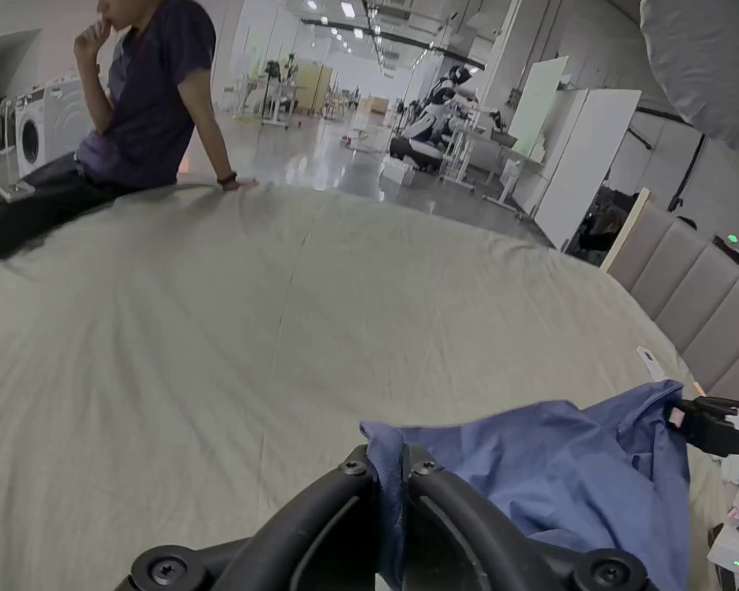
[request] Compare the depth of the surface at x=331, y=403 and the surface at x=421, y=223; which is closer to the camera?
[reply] surface at x=331, y=403
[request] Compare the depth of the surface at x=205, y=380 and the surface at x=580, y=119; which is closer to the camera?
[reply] surface at x=205, y=380
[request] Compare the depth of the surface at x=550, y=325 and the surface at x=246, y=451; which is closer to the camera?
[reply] surface at x=246, y=451
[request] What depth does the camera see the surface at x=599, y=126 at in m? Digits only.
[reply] 2.106
